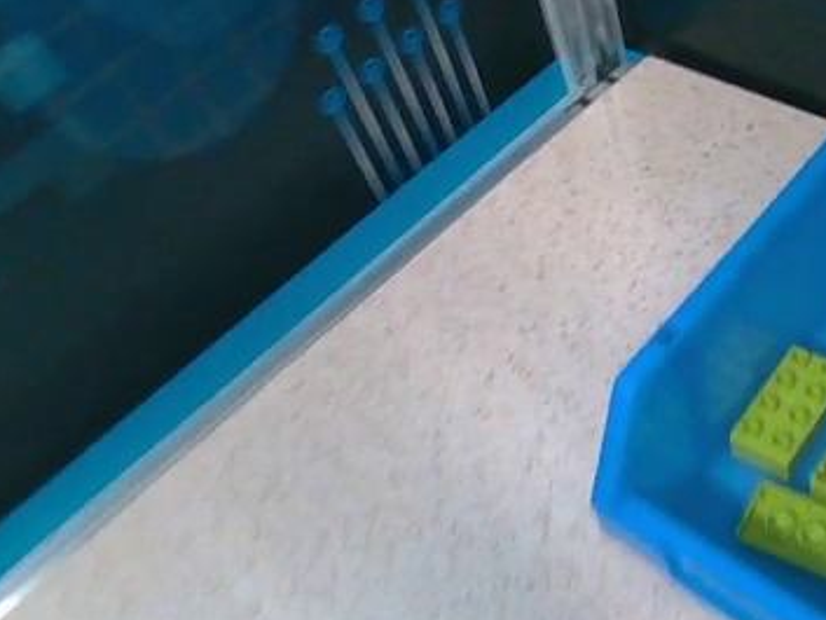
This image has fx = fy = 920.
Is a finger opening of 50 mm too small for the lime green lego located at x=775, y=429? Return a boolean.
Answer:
false
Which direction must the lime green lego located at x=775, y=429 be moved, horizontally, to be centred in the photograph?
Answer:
left
